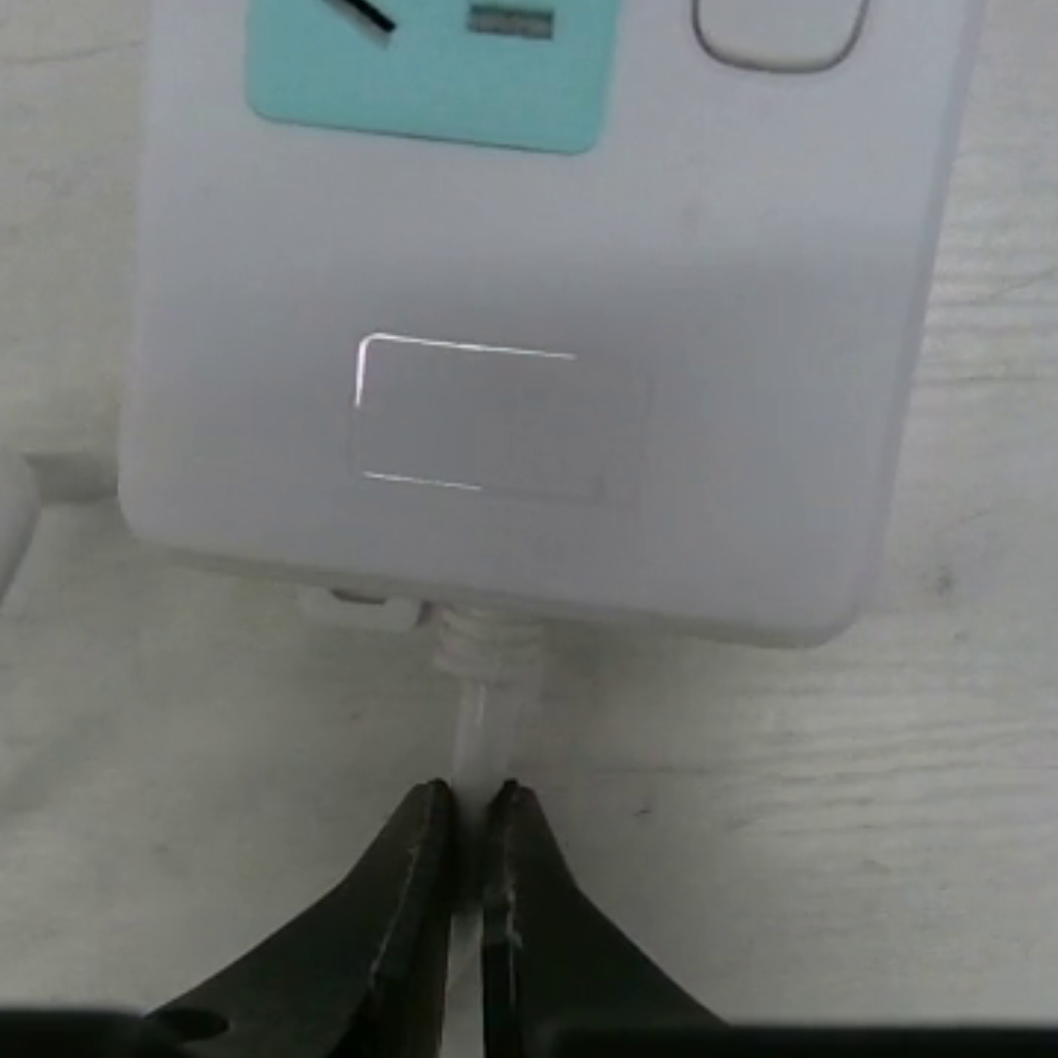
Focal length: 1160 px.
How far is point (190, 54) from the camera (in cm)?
10.3
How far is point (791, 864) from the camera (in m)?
0.152
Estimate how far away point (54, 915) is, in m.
0.164
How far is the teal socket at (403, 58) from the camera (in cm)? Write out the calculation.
Real size ≈ 3.3 cm
Edges: (246, 58), (611, 58)
Size in the image = 611 − 246 = 365 px
Distance from the camera = focal length × real size ÷ size in the image = 1160 × 3.3 ÷ 365 = 10.5 cm
